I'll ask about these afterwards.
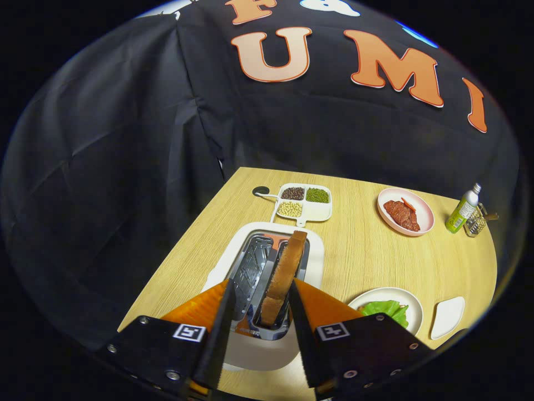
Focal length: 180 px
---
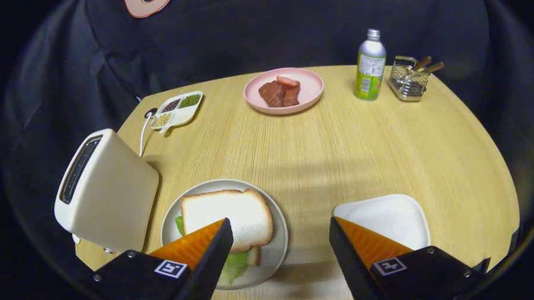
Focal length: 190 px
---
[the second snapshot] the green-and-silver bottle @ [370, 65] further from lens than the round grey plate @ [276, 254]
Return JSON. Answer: {"answer": true}
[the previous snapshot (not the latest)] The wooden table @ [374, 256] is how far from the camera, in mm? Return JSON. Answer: {"answer_mm": 359}
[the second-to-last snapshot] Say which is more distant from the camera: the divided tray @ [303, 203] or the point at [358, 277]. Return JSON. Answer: {"answer": "divided tray @ [303, 203]"}
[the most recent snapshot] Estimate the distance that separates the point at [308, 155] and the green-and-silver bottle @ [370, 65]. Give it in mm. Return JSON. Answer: {"answer_mm": 270}
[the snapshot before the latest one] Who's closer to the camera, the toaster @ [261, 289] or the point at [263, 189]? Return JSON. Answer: {"answer": "toaster @ [261, 289]"}
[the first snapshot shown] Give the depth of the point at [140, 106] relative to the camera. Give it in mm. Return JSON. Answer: {"answer_mm": 475}
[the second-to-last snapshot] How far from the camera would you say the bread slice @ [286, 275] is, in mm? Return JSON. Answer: {"answer_mm": 131}
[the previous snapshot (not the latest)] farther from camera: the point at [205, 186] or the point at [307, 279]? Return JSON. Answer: {"answer": "point at [205, 186]"}
